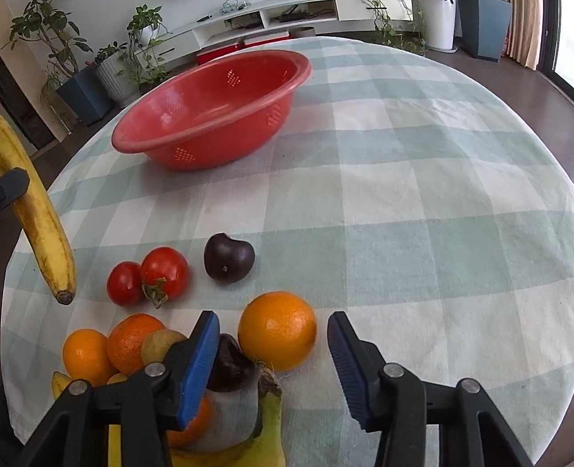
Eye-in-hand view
<question>Depth reading at the large orange at (277, 330)?
A. 11cm
B. 5cm</question>
<answer>A. 11cm</answer>
<question>How far are the red bowl at (213, 108) and the large orange at (277, 330) from each other?
A. 28cm
B. 74cm
C. 45cm</question>
<answer>A. 28cm</answer>
<question>In this image, which is closer: the red bowl at (213, 108) or the green-and-white checked cloth at (427, 207)?
A. the green-and-white checked cloth
B. the red bowl</question>
<answer>A. the green-and-white checked cloth</answer>
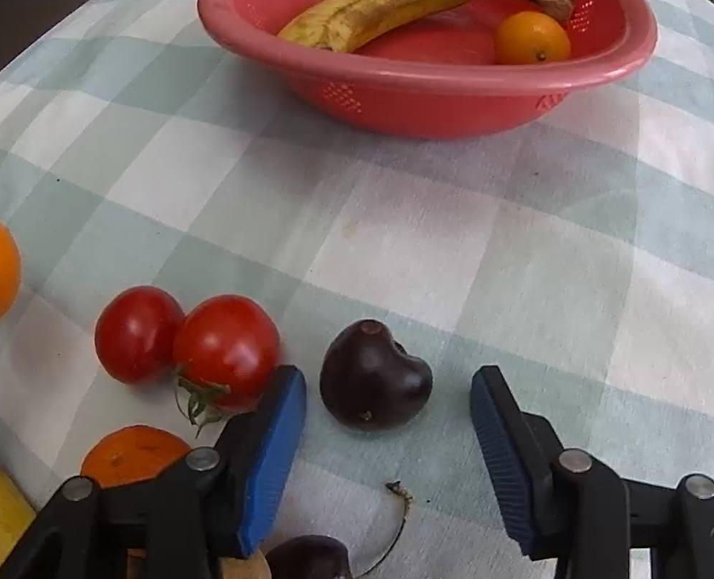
<question>Depth reading at the spot at (120, 454)?
A. 33cm
B. 15cm
C. 10cm
D. 22cm</question>
<answer>C. 10cm</answer>
<question>How far are the dark plum at (375, 384) and the spot at (406, 81) from each other?
A. 14cm
B. 8cm</question>
<answer>B. 8cm</answer>
<question>In this image, which is closer: the spot at (406, 81) or the spot at (556, 117)?
A. the spot at (406, 81)
B. the spot at (556, 117)</question>
<answer>A. the spot at (406, 81)</answer>
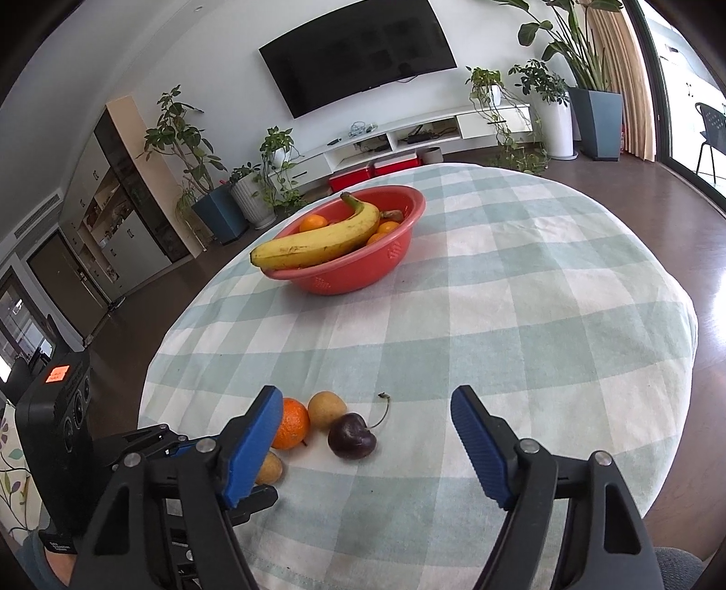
<question>Depth reading at the spot at (313, 96)?
A. 94cm
B. 180cm</question>
<answer>B. 180cm</answer>
<question>How far are the spot at (526, 274) and the spot at (212, 254) from each other?
A. 288cm
B. 747cm
C. 464cm</question>
<answer>A. 288cm</answer>
<question>In this image, which is closer: the spot at (212, 254) or the cherry at (352, 434)?
A. the cherry at (352, 434)
B. the spot at (212, 254)</question>
<answer>A. the cherry at (352, 434)</answer>
